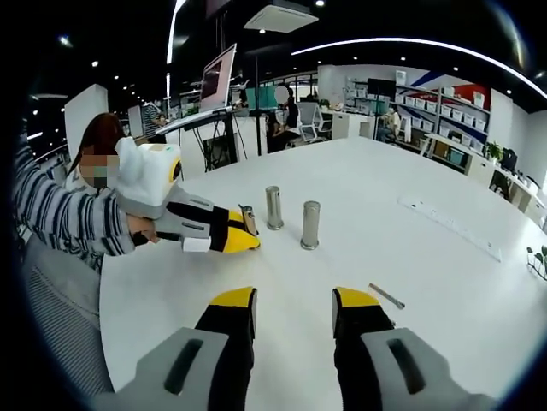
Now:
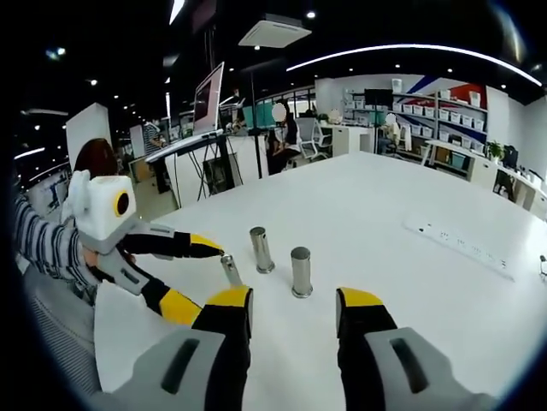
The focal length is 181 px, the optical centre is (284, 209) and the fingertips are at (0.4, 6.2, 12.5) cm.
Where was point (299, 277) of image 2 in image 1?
[308, 228]
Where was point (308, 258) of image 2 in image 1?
[318, 210]
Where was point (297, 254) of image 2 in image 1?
[308, 206]
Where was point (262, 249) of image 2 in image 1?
[275, 206]
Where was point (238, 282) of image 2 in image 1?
[253, 232]
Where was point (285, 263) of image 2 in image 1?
[294, 221]
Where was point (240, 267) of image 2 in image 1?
[256, 220]
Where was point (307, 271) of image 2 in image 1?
[316, 224]
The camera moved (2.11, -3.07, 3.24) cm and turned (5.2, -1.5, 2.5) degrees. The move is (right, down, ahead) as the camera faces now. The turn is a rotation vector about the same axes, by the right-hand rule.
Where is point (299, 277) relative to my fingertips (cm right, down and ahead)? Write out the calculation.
Same point in image 1: (308, 228)
Lens distortion: too large to triangulate
Depth by eye ≈ 18.4 cm
Right of the camera ≈ 1.6 cm
Down from the camera ≈ 7.2 cm
Offset = (right, down, depth) - fingertips = (1.6, 7.2, 18.4) - (0.4, 6.2, 12.5) = (1.2, 1.0, 5.9) cm
Between the fingers? no
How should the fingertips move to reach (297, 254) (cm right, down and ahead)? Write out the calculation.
Same point in image 1: (308, 206)
Lens distortion: small
Without the rotation = (308, 206) rotated by (-5.2, 1.5, -2.5) degrees = (313, 221)
Disparity in y = 221 - 254 = -33 px
Pixels from centre = 221 - 209 = 12 px
Depth = (focal length × move down - pixels from centre × move ahead) / disparity = (181 × (-3.07) - 12 × 3.24) / (-33) = (-555.67 - 38.88) / (-33) = -594.55 / (-33) = 18.0 cm
Right of the camera = (x - centre x) × depth / focal length = (297 - 284) × 18.0 / 181 = 1.3 cm
Down from the camera = (y - centre y) × depth / focal length = (254 - 209) × 18.0 / 181 = 4.5 cm
Offset = (right, down, depth) - fingertips = (1.3, 4.5, 18.0) - (0.4, 6.2, 12.5) = (0.9, -1.7, 5.5) cm
Between the fingers? no
